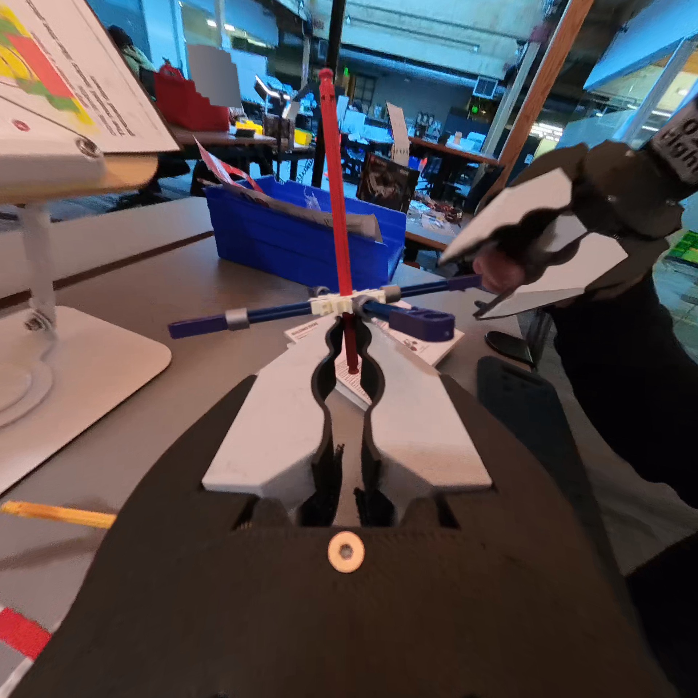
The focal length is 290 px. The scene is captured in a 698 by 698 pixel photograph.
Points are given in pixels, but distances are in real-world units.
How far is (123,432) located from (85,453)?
2.5cm

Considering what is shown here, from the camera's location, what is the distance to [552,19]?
456.5 cm

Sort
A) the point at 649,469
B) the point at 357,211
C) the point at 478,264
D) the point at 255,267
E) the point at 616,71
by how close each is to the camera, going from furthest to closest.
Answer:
the point at 616,71 > the point at 357,211 > the point at 255,267 > the point at 649,469 > the point at 478,264

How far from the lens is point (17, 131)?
17.3 cm

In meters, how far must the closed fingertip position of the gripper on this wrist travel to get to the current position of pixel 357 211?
0.487

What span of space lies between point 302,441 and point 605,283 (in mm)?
201

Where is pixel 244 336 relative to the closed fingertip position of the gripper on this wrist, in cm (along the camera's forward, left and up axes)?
(19.5, 12.3, -0.1)

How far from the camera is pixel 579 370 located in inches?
12.59

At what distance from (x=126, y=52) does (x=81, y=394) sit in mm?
4266

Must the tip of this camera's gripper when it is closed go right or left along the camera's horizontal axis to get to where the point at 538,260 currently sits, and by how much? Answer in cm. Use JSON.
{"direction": "right", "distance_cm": 13.6}

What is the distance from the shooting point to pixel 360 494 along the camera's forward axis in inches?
9.00

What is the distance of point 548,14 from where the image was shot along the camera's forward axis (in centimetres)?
448.5

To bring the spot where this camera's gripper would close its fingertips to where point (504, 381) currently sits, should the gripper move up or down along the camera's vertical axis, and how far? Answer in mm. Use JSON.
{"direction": "down", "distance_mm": 54}

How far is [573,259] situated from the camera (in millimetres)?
174

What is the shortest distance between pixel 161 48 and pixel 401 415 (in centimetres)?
771.2

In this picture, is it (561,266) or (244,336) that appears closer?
(561,266)

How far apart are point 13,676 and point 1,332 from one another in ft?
0.903

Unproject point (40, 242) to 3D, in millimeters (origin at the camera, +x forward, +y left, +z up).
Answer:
(213, 224, 77)

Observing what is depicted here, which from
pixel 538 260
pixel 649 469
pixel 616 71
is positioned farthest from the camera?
pixel 616 71

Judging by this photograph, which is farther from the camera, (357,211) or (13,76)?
(357,211)

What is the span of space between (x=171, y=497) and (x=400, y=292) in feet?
0.365

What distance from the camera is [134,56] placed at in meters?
2.821

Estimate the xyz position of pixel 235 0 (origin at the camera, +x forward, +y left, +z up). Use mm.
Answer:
(4943, 1918, 5882)

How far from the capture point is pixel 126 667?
3.8 centimetres

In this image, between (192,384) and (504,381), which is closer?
(192,384)

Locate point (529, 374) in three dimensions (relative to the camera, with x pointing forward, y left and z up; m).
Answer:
(0.372, -0.229, -0.032)

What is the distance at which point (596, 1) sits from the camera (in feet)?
14.059
